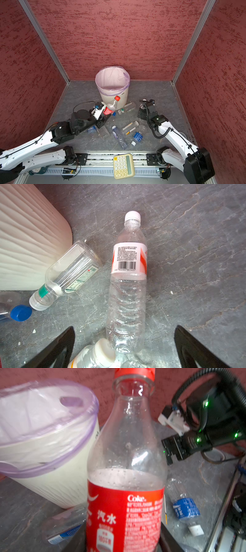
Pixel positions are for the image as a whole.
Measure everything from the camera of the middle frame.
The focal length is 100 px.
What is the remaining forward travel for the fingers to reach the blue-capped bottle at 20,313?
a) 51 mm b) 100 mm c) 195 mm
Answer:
b
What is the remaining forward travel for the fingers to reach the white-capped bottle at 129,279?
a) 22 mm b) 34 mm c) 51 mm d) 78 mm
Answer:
d
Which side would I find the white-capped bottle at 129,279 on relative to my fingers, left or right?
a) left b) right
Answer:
b
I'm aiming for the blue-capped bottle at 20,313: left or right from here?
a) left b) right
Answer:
a
